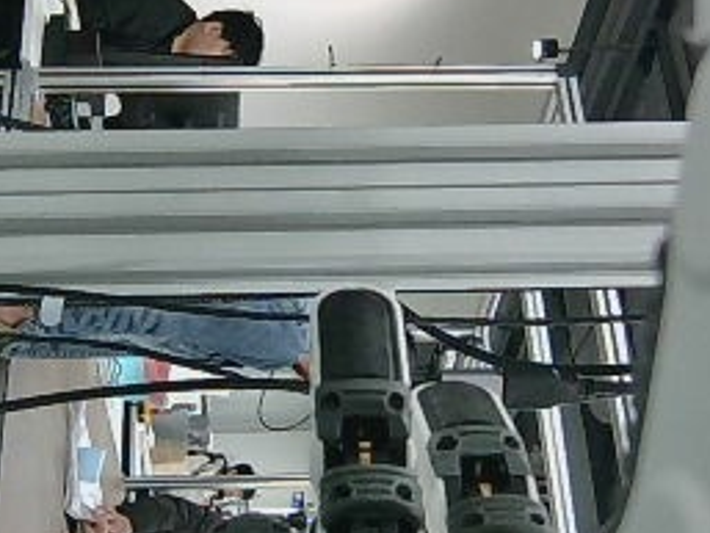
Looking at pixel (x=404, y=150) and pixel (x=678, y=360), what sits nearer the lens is pixel (x=678, y=360).
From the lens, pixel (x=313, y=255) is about 49.4 centimeters away.
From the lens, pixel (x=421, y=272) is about 49.9 centimeters away.
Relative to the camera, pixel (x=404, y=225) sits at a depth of 49.9 centimeters.
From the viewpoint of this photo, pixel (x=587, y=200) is 50.6 centimeters away.
